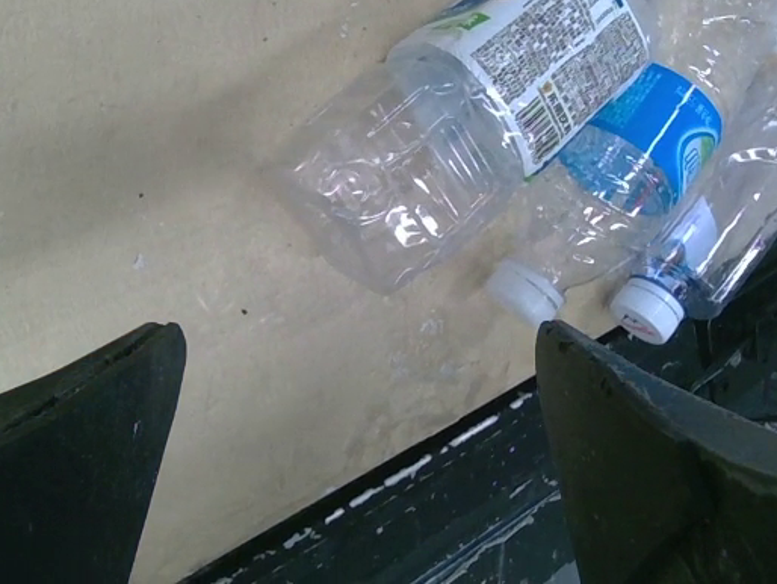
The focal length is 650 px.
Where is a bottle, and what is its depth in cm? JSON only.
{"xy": [401, 168], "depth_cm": 21.8}
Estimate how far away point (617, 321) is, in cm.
36.2
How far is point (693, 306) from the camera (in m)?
0.327
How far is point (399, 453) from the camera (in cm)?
30.4
